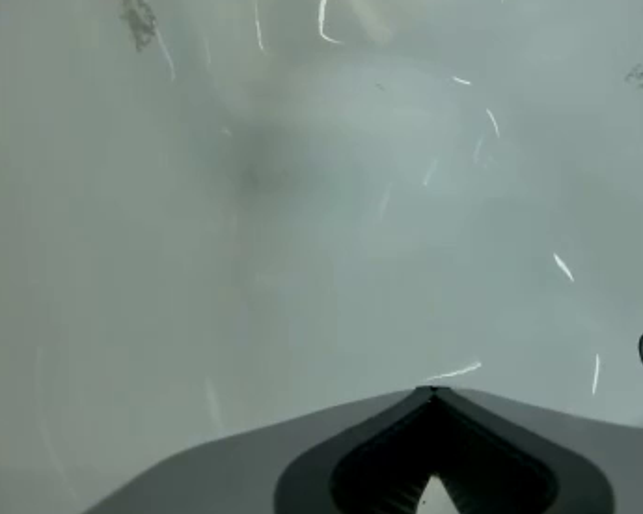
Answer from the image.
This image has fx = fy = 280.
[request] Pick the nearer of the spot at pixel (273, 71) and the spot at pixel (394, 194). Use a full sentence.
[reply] Looking at the spot at pixel (273, 71) and the spot at pixel (394, 194), what sits nearer the lens is the spot at pixel (394, 194).
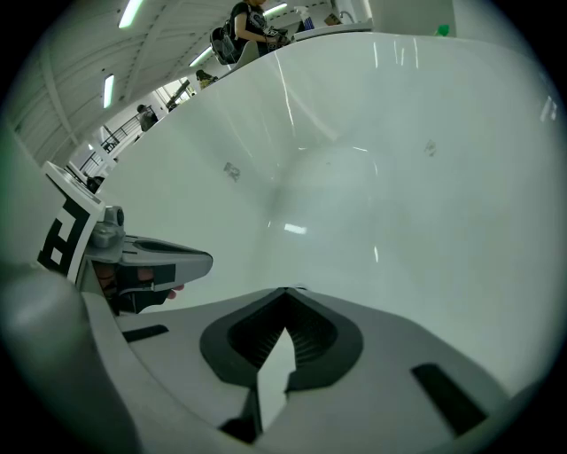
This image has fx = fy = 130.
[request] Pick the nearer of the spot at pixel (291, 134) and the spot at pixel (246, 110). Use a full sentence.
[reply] Looking at the spot at pixel (291, 134) and the spot at pixel (246, 110), what sits nearer the lens is the spot at pixel (246, 110).
